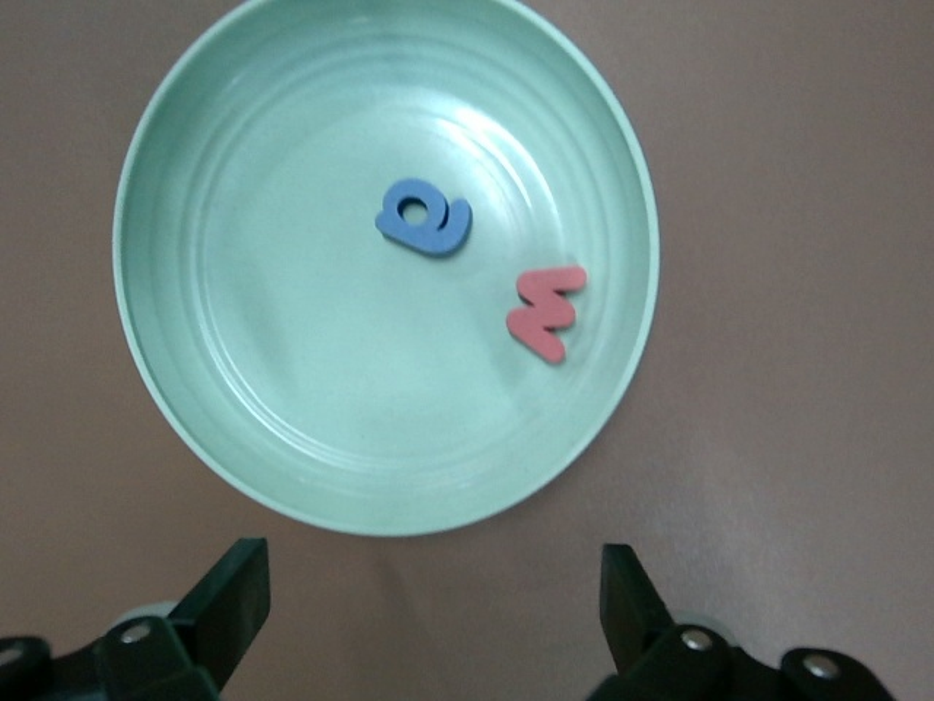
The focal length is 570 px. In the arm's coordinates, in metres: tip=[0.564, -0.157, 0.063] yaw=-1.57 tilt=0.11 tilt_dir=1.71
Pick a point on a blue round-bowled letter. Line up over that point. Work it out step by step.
Blue round-bowled letter: pixel (425, 219)
Where the gripper would land: (456, 515)
Error right in the image ~ -0.012 m
Error up in the image ~ 0.109 m
Image right, in the arm's axes = (cos(yaw), sin(yaw)) = (cos(-1.57), sin(-1.57)) = (0.001, -1.000)
Image up, in the arm's axes = (-sin(yaw), cos(yaw)) = (1.000, 0.001)
Move = error right * image right + error up * image up = -0.012 * (0.001, -1.000) + 0.109 * (1.000, 0.001) = (0.109, 0.012) m
Goal = tip + move = (0.564, -0.157) + (0.109, 0.012) = (0.673, -0.145) m
Distance to move = sqrt(0.109**2 + 0.012**2) = 0.110 m
Lined up already (within 0.02 m)? 0.110 >= 0.02, so no
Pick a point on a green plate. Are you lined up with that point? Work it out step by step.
Green plate: pixel (177, 378)
Where the gripper would land: (456, 515)
Error right in the image ~ -0.111 m
Error up in the image ~ 0.049 m
Image right, in the arm's axes = (cos(yaw), sin(yaw)) = (cos(-1.57), sin(-1.57)) = (0.001, -1.000)
Image up, in the arm's axes = (-sin(yaw), cos(yaw)) = (1.000, 0.001)
Move = error right * image right + error up * image up = -0.111 * (0.001, -1.000) + 0.049 * (1.000, 0.001) = (0.049, 0.111) m
Goal = tip + move = (0.564, -0.157) + (0.049, 0.111) = (0.613, -0.046) m
Distance to move = sqrt(0.049**2 + 0.111**2) = 0.121 m
Lined up (within 0.02 m)? 0.121 >= 0.02, so no
